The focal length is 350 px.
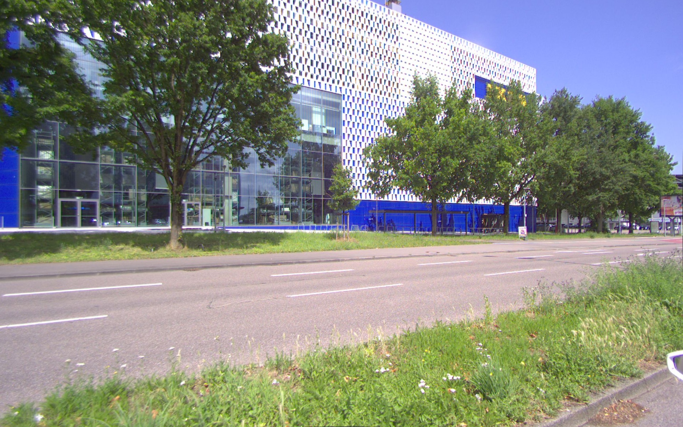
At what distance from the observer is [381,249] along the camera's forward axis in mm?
18873

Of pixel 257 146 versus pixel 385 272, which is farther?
pixel 257 146

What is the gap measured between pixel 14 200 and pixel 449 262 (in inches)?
1255

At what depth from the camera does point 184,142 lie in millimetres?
21944

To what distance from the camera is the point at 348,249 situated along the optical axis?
1863 cm

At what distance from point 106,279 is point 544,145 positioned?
35.9m

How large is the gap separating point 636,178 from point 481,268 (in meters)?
54.7

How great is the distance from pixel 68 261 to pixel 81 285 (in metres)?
5.58

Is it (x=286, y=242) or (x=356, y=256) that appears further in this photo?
(x=286, y=242)

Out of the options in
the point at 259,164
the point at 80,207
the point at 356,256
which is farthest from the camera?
the point at 80,207

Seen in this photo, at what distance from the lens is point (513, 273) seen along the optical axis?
9805 millimetres

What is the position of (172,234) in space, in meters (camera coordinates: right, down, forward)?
(-8.62, 0.89, 17.59)

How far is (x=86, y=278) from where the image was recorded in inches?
387

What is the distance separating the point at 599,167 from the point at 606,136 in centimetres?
500

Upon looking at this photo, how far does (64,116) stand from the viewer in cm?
1593

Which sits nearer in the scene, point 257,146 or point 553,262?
point 553,262

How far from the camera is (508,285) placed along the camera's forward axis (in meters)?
7.73

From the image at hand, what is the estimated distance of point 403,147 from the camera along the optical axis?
34492 millimetres

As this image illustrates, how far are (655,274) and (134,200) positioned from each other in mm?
34325

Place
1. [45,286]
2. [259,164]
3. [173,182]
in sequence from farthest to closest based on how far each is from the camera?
[259,164]
[173,182]
[45,286]

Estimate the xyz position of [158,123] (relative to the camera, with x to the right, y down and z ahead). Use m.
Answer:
(-8.73, -4.17, 16.42)

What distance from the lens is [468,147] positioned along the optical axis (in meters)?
29.2

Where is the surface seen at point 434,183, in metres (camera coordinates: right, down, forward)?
(8.13, -2.83, 31.57)
